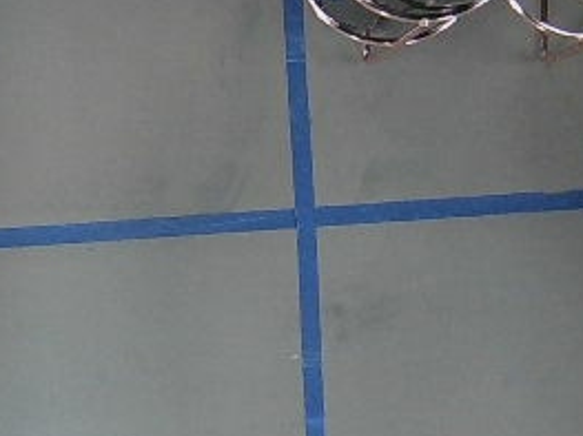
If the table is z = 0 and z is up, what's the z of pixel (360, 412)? 0 mm.
